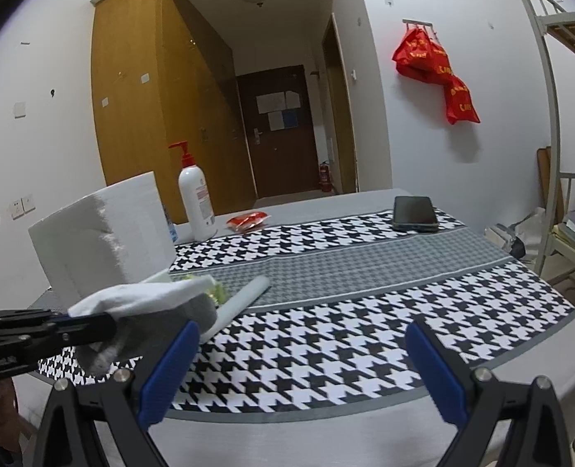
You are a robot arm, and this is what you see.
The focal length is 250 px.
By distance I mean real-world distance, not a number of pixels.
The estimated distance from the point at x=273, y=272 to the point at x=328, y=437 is 8.8 inches.
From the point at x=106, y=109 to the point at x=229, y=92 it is 80.0 inches.
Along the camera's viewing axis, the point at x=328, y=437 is 4.6 inches out.
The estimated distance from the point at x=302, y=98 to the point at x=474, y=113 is 115.5 inches.
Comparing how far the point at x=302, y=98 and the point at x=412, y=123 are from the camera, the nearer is the point at x=412, y=123.
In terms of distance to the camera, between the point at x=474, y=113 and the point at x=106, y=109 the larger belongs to the point at x=106, y=109.
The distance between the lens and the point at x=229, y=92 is 116.2 inches.
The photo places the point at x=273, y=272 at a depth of 12.7 inches.
